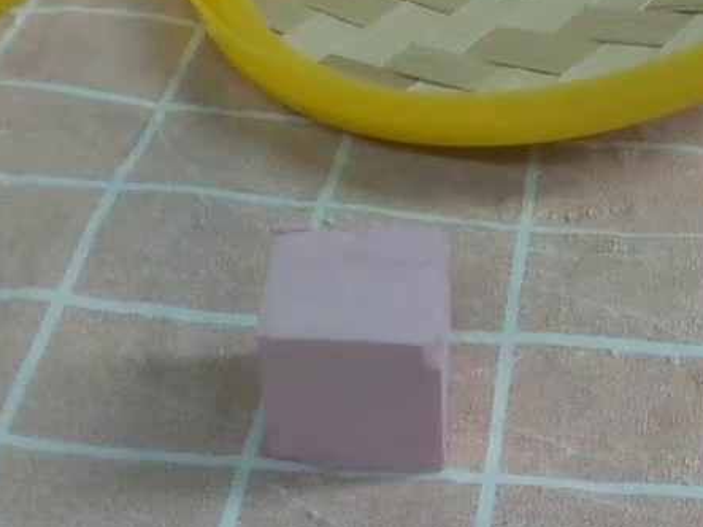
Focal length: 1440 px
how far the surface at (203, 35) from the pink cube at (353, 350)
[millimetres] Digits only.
172
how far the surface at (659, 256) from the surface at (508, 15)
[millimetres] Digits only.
95
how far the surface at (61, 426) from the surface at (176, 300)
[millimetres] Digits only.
42
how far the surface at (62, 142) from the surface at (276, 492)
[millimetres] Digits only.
132
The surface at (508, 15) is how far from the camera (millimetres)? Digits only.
395
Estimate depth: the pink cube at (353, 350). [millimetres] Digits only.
268
